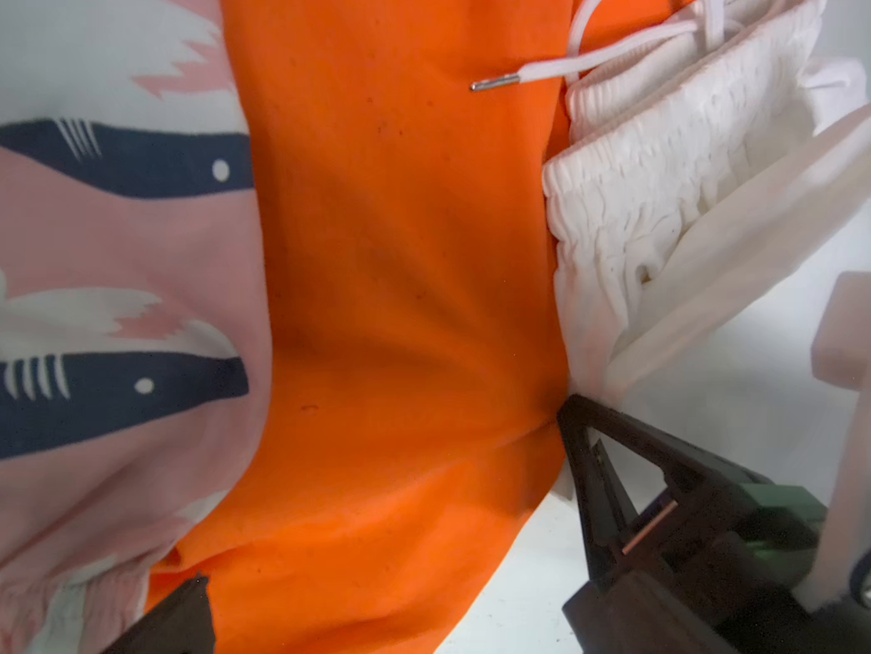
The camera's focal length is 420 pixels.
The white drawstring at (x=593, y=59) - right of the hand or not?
Yep
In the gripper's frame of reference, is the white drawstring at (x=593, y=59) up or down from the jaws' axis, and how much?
Up: 11.2 centimetres
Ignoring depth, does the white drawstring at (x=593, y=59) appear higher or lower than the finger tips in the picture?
Higher
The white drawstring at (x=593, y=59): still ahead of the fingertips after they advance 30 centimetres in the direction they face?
Nope
